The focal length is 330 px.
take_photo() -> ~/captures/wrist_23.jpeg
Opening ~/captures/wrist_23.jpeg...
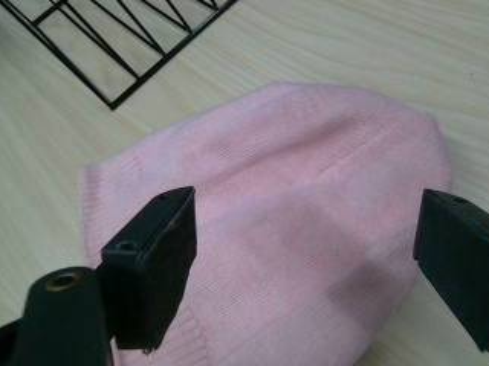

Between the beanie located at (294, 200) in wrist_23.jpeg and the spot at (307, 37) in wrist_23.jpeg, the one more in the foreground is the beanie located at (294, 200) in wrist_23.jpeg.
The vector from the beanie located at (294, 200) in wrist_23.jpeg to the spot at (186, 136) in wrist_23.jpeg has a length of 7.8 cm.
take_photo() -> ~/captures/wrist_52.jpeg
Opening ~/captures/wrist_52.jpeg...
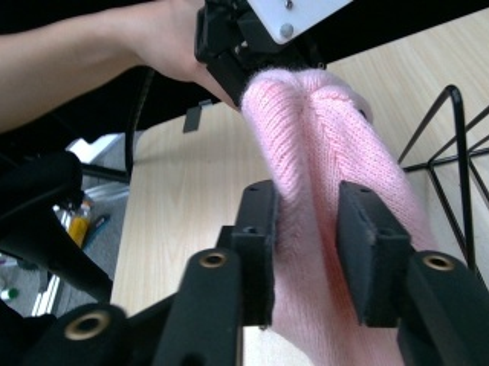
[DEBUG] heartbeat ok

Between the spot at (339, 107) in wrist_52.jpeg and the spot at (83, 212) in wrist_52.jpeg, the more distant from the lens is the spot at (83, 212) in wrist_52.jpeg.
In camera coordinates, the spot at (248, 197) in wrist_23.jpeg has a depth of 18.8 cm.
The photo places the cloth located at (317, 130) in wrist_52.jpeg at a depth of 12.8 cm.
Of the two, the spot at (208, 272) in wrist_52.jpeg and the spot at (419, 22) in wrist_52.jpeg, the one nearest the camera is the spot at (208, 272) in wrist_52.jpeg.
